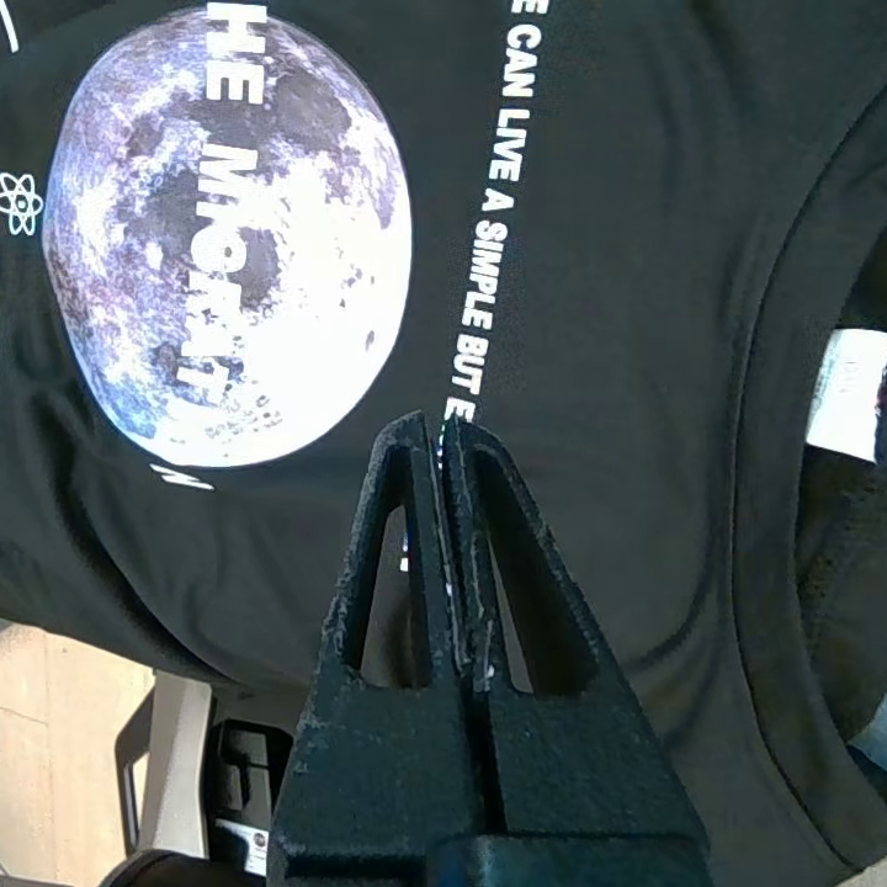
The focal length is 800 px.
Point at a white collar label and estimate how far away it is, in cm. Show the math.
Location: (853, 394)
Opposite edges: (840, 452), (862, 328)
Apparent span = √((862 − 840)² + (452 − 328)²) = 126 px
True span ≈ 2.7 cm
Distance from the camera = focal length × true span / apparent span = 800 × 2.7 / 126 = 17.1 cm
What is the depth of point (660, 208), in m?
0.192
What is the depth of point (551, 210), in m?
0.205
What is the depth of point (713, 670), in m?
0.199
